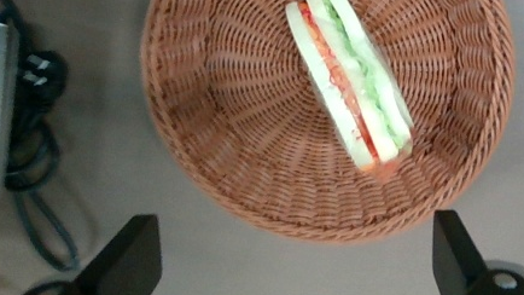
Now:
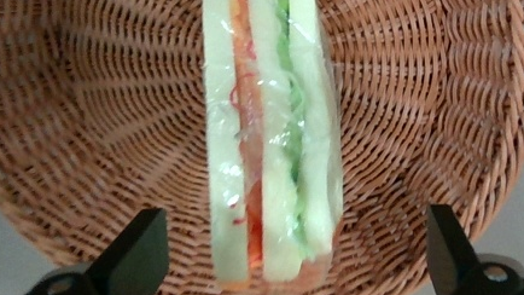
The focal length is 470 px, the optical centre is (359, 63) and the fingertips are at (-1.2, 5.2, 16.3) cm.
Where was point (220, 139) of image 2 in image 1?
[334, 102]
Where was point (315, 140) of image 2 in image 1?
[383, 86]
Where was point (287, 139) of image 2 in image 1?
[367, 90]
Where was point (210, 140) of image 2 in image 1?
[330, 105]
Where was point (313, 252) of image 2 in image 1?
[402, 139]
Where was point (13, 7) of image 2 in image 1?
[187, 84]
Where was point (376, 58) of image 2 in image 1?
[404, 36]
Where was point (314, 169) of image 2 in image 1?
[387, 99]
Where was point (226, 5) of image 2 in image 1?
[308, 35]
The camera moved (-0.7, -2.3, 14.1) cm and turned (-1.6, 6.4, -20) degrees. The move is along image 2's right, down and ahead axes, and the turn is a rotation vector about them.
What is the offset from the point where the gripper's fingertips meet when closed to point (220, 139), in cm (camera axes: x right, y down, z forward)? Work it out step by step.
Match in image 1: (334, 102)
Lens distortion: small
Corrected for the turn = (334, 102) rotated by (1.6, -6.4, 20) degrees = (272, 69)
Parallax in y = 69 − 139 = -70 px
Pixels from centre = 69 − 63 = 6 px
Depth = (focal length × move down − pixels from centre × move ahead) ÷ parallax = (470 × (-2.3) − 6 × 14.1) ÷ (-70) = (-1081 − 84.6) ÷ (-70) = -1165.6 ÷ (-70) = 16.7 cm
Right of the camera = (x − centre x) × depth ÷ focal length = (220 − 359) × 16.7 ÷ 470 = -4.9 cm
Down from the camera = (y − centre y) × depth ÷ focal length = (139 − 63) × 16.7 ÷ 470 = 2.7 cm
Offset = (right, down, depth) − fingertips = (-4.9, 2.7, 16.7) − (-1.2, 5.2, 16.3) = (-3.7, -2.5, 0.4) cm
Would the fingertips close on that exact spot? no
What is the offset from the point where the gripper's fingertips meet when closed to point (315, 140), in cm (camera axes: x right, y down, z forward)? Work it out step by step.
Match in image 1: (383, 86)
Lens distortion: small
Corrected for the turn = (383, 86) rotated by (1.6, -6.4, 20) degrees = (324, 71)
Parallax in y = 71 − 140 = -69 px
Pixels from centre = 71 − 63 = 8 px
Depth = (focal length × move down − pixels from centre × move ahead) ÷ parallax = (470 × (-2.3) − 8 × 14.1) ÷ (-69) = (-1081 − 112.8) ÷ (-69) = -1193.8 ÷ (-69) = 17.3 cm
Right of the camera = (x − centre x) × depth ÷ focal length = (315 − 359) × 17.3 ÷ 470 = -1.6 cm
Down from the camera = (y − centre y) × depth ÷ focal length = (140 − 63) × 17.3 ÷ 470 = 2.8 cm
Offset = (right, down, depth) − fingertips = (-1.6, 2.8, 17.3) − (-1.2, 5.2, 16.3) = (-0.4, -2.4, 1.0) cm
Would the fingertips close on that exact spot? no
